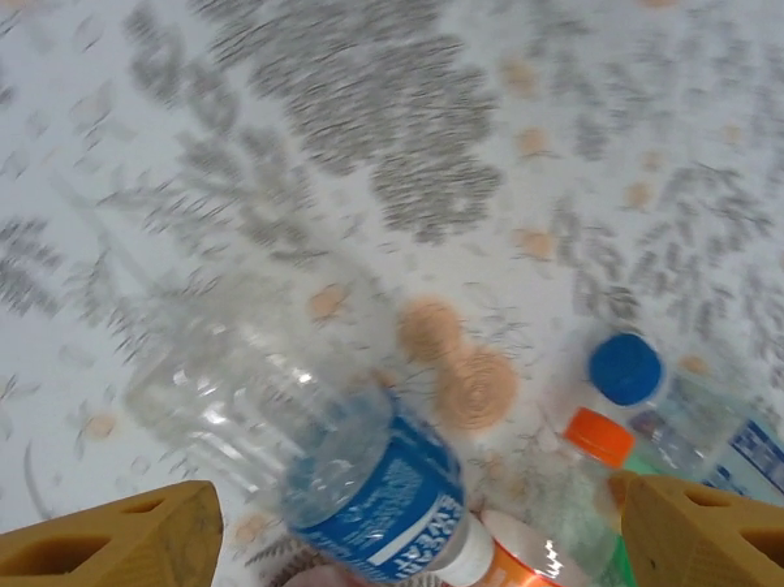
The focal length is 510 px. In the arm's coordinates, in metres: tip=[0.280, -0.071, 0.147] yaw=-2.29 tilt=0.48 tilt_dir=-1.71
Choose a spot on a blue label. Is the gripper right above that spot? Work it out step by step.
Blue label: pixel (371, 501)
Where the gripper would land: (294, 343)
Error right in the picture: about 0.013 m
Error up in the picture: about -0.043 m
Picture right, in the arm's axes = (cos(yaw), sin(yaw)) = (cos(-2.29), sin(-2.29)) = (-0.659, -0.752)
Picture up, in the arm's axes = (-sin(yaw), cos(yaw)) = (0.752, -0.659)
Move = error right * picture right + error up * picture up = 0.013 * (-0.659, -0.752) + (-0.043) * (0.752, -0.659) = (-0.041, 0.019) m
Goal = tip + move = (0.280, -0.071) + (-0.041, 0.019) = (0.239, -0.052) m
Distance to move = sqrt((-0.041)^2 + 0.019^2) = 0.045 m
Lined up (within 0.02 m)? 0.045 >= 0.02, so no
